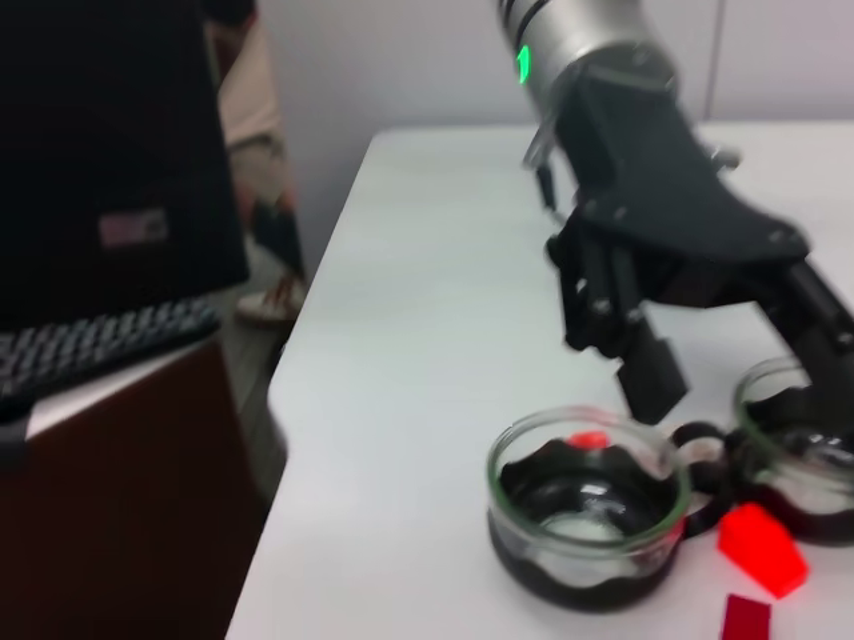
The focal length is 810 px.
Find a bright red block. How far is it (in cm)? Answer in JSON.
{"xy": [754, 540], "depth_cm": 31.5}
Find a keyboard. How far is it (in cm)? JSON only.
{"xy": [48, 359], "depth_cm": 73.1}
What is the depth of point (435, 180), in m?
0.645
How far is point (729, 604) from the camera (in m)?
0.285
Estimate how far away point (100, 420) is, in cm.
73.3
